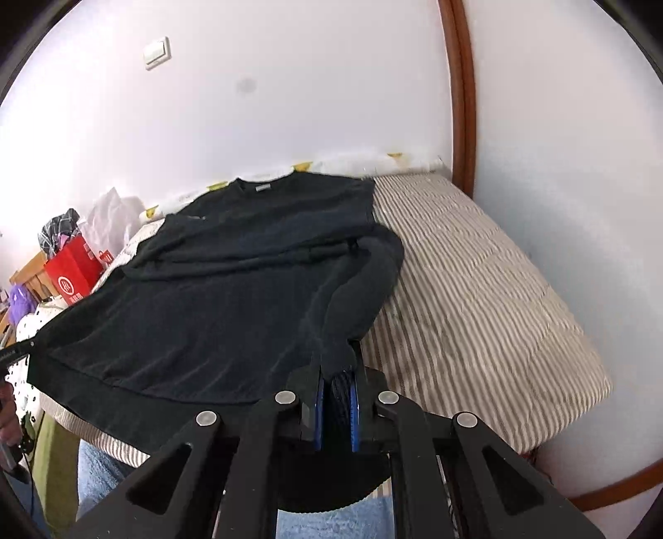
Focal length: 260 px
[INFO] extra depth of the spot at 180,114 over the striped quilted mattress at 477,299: 0.235 meters
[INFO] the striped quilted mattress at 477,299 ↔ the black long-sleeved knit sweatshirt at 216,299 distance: 0.321 meters
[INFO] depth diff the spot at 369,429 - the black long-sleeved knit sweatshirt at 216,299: -0.232 meters
